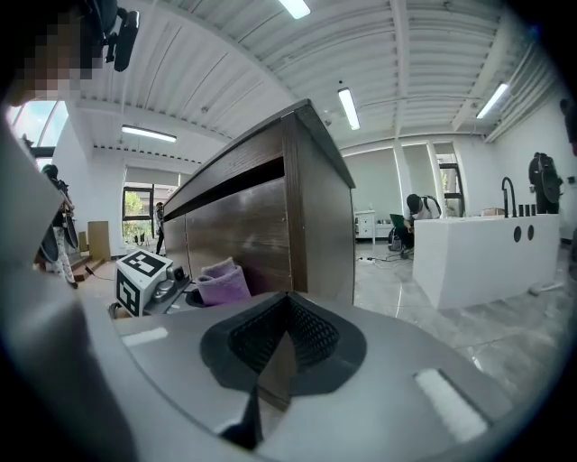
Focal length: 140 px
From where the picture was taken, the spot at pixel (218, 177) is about 22.1cm away.
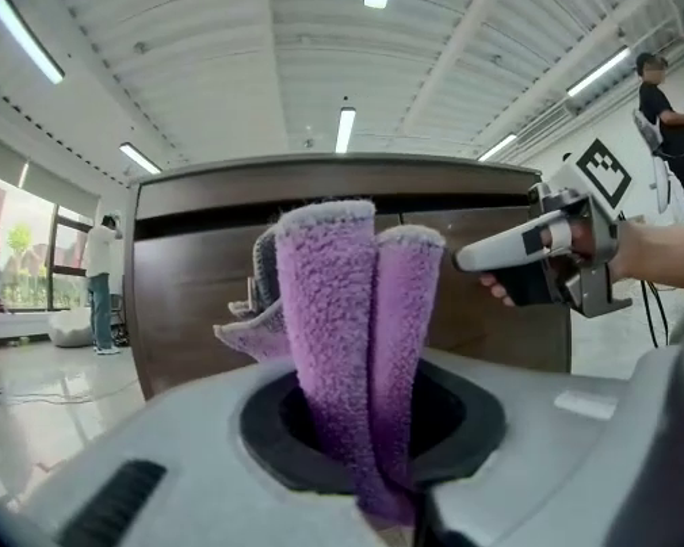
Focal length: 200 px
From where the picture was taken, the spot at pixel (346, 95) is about 211.0cm away.
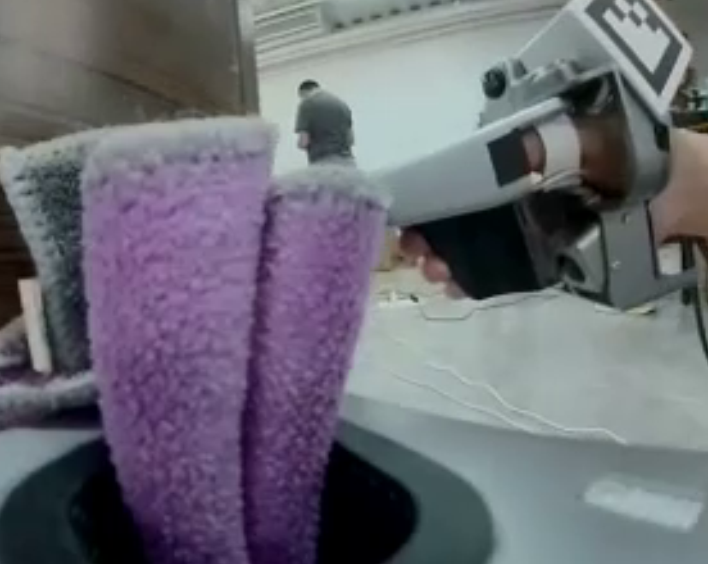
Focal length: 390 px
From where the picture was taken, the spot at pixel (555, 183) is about 16.3cm away.
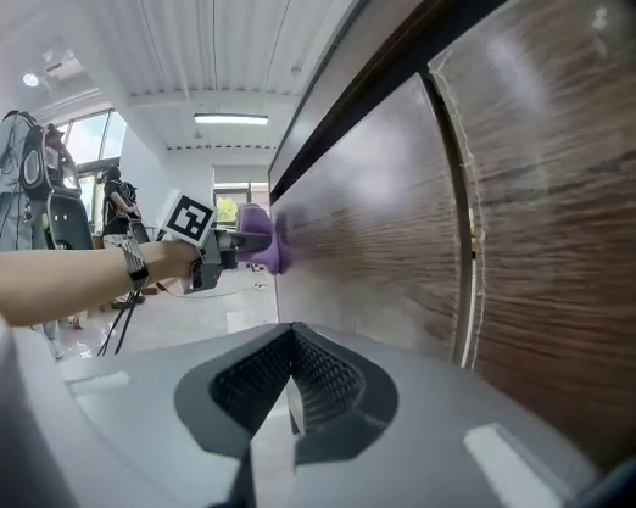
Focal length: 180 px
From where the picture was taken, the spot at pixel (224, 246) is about 28.4cm away.
